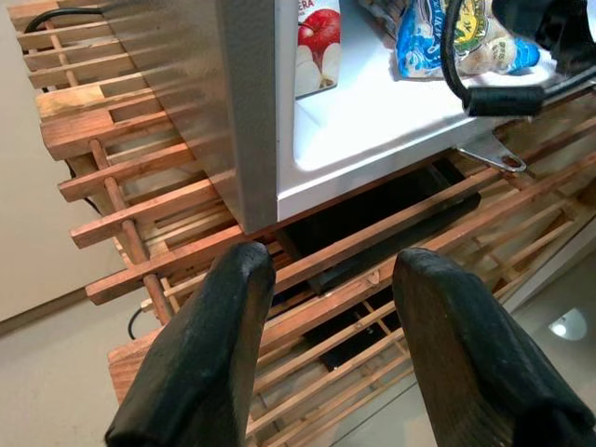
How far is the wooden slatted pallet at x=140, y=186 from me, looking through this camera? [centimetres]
I'd say 28.4 centimetres.
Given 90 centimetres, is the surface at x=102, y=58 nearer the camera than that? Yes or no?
Yes.
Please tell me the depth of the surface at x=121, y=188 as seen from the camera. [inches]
The depth is 10.9 inches.
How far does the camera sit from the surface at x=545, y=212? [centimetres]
It's about 54.9 centimetres away.
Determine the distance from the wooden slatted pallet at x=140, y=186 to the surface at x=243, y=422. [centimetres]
Around 24.8 centimetres.
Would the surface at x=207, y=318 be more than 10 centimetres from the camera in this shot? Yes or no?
No.
